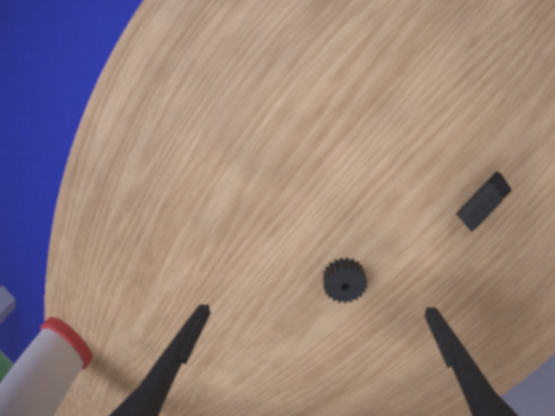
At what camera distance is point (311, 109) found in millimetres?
181

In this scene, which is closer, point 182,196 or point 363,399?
point 182,196

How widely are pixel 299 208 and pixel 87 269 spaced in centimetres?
23.6

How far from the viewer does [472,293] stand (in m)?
0.22

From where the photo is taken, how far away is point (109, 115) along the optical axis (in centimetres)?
19.8

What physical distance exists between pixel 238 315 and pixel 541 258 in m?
0.30

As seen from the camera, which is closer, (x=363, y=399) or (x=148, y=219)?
(x=148, y=219)

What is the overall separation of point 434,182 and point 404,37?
0.11 meters

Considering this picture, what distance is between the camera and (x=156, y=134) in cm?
20.0

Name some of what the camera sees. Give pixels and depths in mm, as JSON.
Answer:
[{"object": "gear", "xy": [345, 274], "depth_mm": 205}, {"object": "plug", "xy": [484, 202], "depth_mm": 175}]

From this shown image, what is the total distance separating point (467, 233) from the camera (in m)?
0.20

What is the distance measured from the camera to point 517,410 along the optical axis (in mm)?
330

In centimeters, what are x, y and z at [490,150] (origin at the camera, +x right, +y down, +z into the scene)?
(15.7, -4.5, 17.1)

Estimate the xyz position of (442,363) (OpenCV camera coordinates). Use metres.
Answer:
(0.181, 0.178, 0.257)

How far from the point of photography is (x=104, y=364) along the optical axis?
33.2 cm

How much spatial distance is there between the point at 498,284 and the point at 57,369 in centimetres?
51.7

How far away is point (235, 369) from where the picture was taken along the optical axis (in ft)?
0.94
